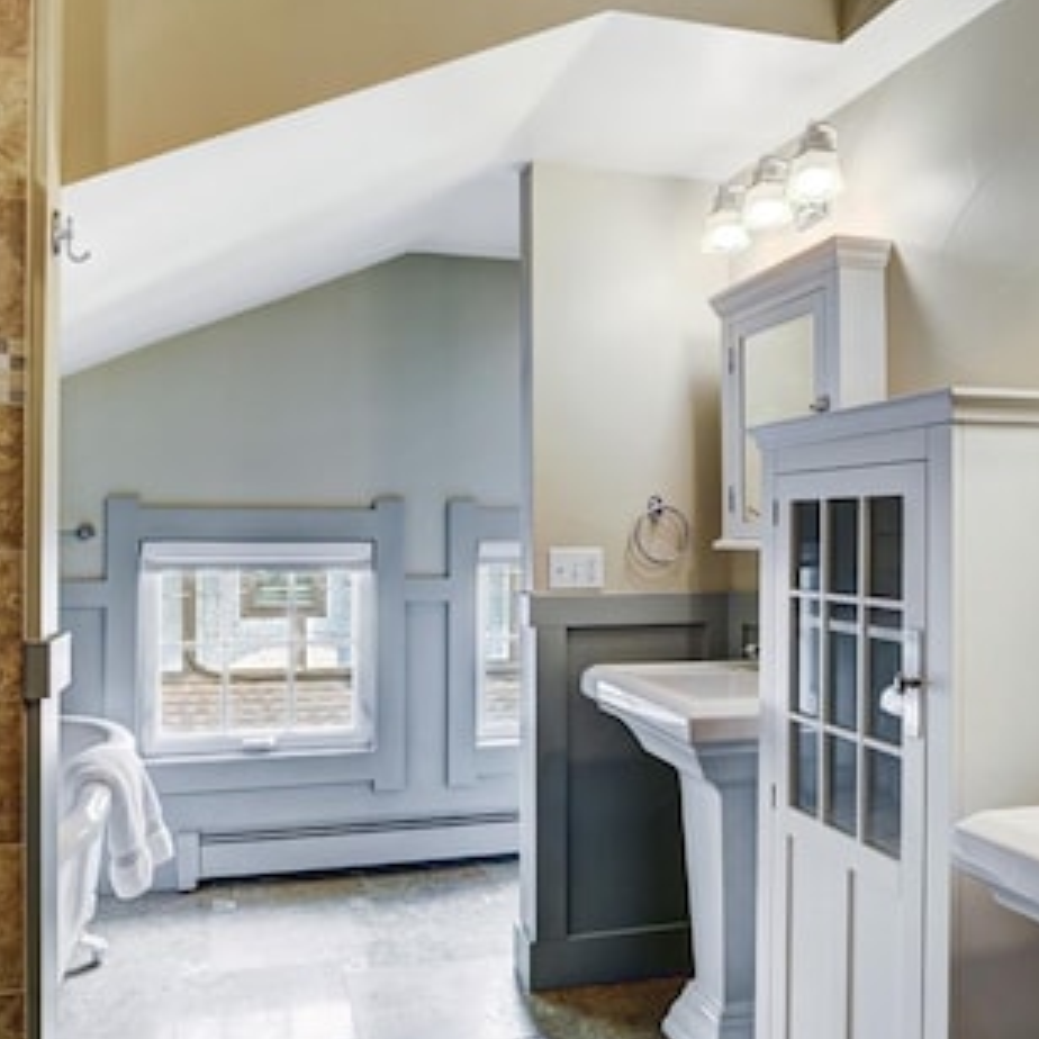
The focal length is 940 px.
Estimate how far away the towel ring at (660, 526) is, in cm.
275.2
